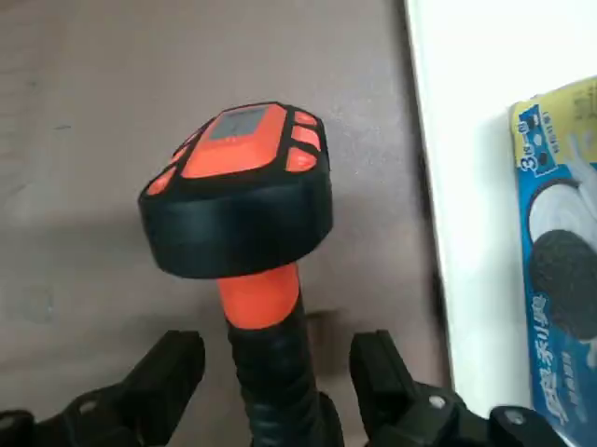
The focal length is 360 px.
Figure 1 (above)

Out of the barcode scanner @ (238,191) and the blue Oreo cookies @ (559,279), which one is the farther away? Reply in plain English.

The blue Oreo cookies, it's more distant.

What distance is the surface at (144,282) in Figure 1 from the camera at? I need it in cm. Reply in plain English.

The camera is 21.1 cm from the surface at (144,282) in Figure 1.

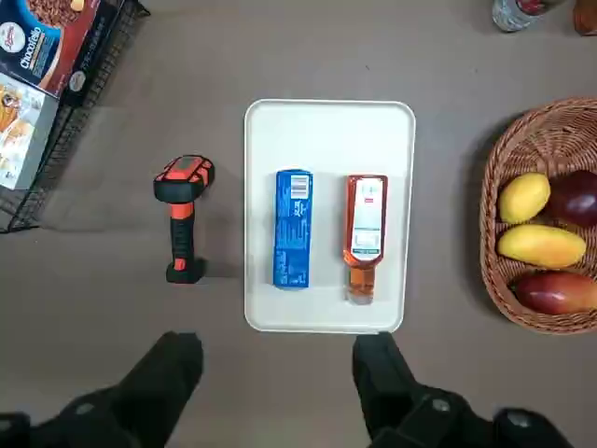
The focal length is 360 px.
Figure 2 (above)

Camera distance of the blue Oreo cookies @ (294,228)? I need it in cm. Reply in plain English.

Close to 53.5 cm.

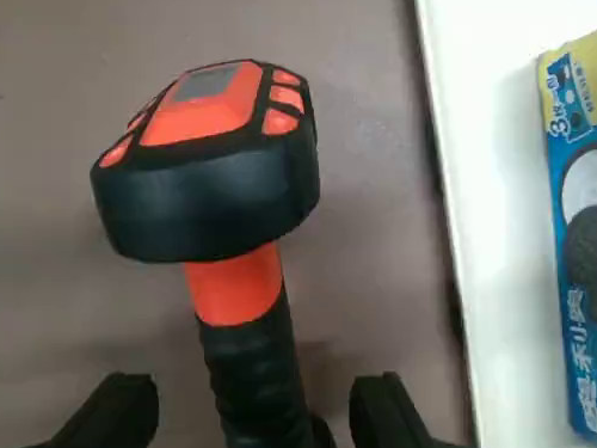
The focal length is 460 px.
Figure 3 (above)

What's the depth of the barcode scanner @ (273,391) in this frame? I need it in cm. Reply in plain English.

Close to 14.9 cm.

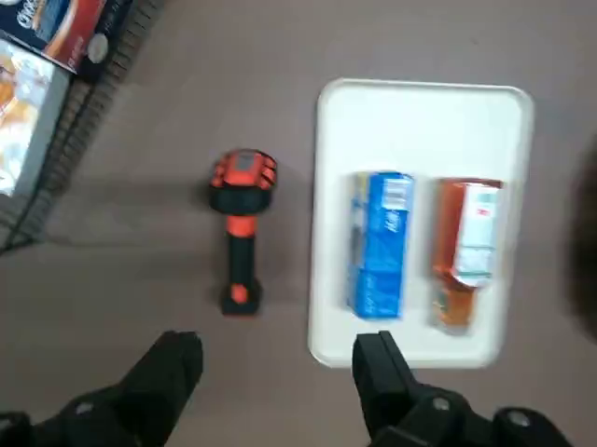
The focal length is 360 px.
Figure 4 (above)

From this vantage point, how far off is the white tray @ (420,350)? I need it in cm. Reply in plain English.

Somewhere near 51.2 cm.

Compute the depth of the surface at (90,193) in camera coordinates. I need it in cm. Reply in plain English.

The surface at (90,193) sits about 45.9 cm away.

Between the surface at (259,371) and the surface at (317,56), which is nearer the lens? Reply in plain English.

The surface at (317,56) is in front.

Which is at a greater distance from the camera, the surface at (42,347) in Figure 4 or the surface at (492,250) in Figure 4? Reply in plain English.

The surface at (42,347) in Figure 4 is further away.

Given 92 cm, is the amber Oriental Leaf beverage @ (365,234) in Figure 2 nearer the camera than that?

yes

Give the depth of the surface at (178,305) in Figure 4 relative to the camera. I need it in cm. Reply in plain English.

Somewhere near 49.0 cm.

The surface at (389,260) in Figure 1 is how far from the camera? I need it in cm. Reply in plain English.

Estimated at 20.2 cm.

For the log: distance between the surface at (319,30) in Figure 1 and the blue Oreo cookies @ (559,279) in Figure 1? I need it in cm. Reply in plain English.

Approximately 17.3 cm.

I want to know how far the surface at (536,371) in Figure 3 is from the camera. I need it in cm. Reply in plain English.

About 21.9 cm.

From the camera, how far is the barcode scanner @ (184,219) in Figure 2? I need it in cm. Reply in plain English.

Around 52.3 cm.

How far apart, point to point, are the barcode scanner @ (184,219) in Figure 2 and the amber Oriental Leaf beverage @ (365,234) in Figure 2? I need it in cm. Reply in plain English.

About 26.4 cm, straight-line.

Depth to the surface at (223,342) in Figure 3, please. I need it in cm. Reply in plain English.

The depth is 14.5 cm.

